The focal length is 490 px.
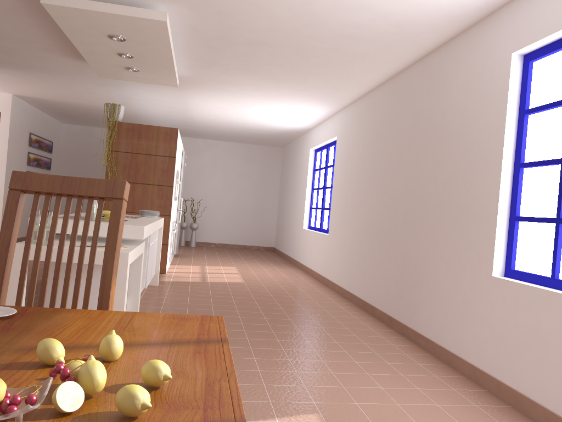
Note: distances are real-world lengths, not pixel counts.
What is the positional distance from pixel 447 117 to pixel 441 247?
1.03 meters

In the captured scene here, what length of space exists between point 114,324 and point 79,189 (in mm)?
511

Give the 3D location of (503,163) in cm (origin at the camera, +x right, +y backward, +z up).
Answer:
(142, -312, 30)

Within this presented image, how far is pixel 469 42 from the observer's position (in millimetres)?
3646

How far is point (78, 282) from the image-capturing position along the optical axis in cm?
136

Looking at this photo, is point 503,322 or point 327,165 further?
point 327,165

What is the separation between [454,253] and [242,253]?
7356 mm

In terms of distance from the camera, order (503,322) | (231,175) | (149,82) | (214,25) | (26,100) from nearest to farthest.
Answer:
(503,322) → (214,25) → (149,82) → (26,100) → (231,175)

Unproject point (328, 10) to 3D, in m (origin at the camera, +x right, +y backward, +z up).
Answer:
(0.35, -3.57, 1.47)

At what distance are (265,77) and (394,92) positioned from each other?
4.85 feet

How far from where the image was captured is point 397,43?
13.5ft

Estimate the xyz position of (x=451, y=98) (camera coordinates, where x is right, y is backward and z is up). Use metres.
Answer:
(1.35, -3.84, 0.89)

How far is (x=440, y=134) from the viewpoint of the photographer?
3960 millimetres

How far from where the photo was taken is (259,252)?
11.1 m

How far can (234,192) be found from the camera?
11.5 metres

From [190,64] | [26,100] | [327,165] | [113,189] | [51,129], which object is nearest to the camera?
[113,189]

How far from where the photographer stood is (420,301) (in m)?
4.06

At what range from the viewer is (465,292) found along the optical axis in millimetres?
3408

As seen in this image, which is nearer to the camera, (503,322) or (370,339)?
(503,322)

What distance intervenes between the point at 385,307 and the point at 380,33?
2546 mm

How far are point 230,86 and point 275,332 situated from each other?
335cm

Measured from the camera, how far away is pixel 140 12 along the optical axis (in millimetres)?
3652

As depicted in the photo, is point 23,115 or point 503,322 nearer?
point 503,322
